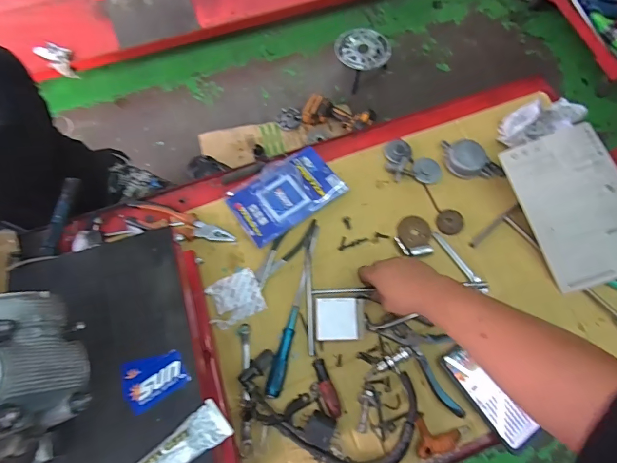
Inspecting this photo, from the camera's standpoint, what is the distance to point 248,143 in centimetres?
153.5

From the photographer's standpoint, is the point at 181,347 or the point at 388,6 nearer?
the point at 181,347

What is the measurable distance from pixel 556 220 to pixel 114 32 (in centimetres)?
171.9

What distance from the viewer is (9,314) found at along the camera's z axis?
11.85 inches

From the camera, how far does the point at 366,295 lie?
65.6cm

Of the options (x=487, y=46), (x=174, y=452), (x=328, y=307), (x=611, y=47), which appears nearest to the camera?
(x=174, y=452)

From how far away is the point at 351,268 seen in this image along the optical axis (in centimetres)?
69.5

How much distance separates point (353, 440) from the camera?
1.968ft

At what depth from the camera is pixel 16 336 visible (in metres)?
0.30

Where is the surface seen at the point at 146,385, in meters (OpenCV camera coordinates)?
(-0.196, 0.186, 0.476)

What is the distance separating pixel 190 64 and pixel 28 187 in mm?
1213

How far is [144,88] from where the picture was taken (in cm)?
162.9

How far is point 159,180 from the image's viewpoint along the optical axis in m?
1.13

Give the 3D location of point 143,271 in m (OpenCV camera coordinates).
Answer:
(-0.223, 0.053, 0.524)

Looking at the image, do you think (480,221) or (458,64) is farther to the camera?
(458,64)

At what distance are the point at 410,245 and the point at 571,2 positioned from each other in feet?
5.48

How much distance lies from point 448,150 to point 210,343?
56.1cm

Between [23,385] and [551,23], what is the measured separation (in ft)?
7.15

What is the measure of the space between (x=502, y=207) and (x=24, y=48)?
175.3cm

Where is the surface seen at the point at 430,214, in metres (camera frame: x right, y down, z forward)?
(0.230, -0.033, 0.728)

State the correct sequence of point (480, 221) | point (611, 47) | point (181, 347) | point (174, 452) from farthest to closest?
point (611, 47)
point (480, 221)
point (181, 347)
point (174, 452)

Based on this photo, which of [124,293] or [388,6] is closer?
[124,293]

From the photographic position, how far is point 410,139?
799mm
